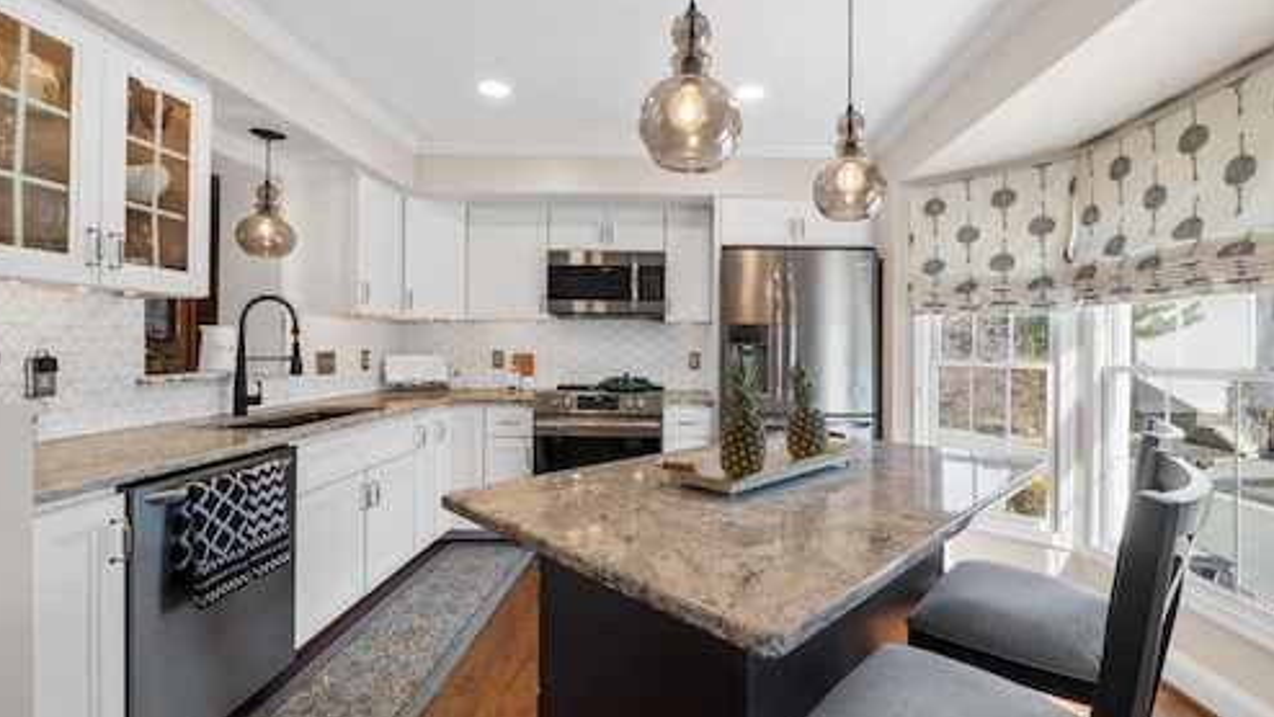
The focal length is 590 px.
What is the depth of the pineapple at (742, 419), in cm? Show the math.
Endpoints: (742, 357), (742, 479)
True size: about 29.1 cm
Apparent size = 479 - 357 = 122 px
Distance from the camera = focal length * true size / apparent size = 590 * 29.1 / 122 = 140.7 cm
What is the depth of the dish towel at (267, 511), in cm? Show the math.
Endpoints: (268, 461), (271, 571)
True size: about 37.8 cm
Apparent size = sqrt((271 - 268)^2 + (571 - 461)^2) = 110 px
Distance from the camera = focal length * true size / apparent size = 590 * 37.8 / 110 = 202.7 cm
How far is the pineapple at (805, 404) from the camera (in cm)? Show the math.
Endpoints: (801, 359), (801, 460)
True size: about 27.8 cm
Apparent size = 460 - 359 = 101 px
Distance from the camera = focal length * true size / apparent size = 590 * 27.8 / 101 = 162.4 cm
